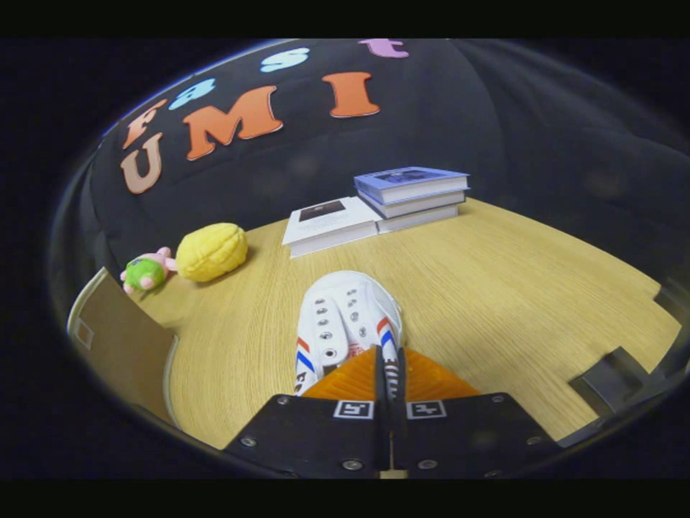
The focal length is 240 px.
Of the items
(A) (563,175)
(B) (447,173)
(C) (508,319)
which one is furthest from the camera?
(A) (563,175)

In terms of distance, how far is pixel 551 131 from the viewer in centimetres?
48.3

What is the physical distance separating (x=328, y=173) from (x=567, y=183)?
907 millimetres

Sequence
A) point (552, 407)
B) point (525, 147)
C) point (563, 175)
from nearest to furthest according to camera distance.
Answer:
point (552, 407) → point (563, 175) → point (525, 147)

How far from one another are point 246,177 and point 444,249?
2.330 feet

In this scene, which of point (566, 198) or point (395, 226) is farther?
point (566, 198)

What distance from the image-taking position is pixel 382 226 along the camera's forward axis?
41.9 cm

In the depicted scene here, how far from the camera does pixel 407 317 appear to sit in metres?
0.22

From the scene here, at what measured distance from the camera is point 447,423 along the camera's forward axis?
53mm

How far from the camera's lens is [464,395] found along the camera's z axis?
7.5cm

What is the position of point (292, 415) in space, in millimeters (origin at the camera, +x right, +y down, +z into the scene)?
(-23, 63, 65)

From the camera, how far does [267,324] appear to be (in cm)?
27.4

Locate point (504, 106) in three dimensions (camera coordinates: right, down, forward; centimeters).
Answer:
(58.9, -74.0, 58.2)

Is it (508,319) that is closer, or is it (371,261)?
(508,319)

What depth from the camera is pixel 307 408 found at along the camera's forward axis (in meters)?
0.07

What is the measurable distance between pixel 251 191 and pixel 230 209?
0.373ft

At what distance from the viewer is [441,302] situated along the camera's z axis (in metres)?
0.23

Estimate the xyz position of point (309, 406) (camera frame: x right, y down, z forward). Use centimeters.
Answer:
(-1.7, 6.2, 7.1)

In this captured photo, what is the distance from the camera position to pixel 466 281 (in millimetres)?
242

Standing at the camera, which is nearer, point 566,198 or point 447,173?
point 447,173

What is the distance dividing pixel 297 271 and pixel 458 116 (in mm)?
863

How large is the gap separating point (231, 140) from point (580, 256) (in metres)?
0.97

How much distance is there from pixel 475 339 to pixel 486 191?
926 mm
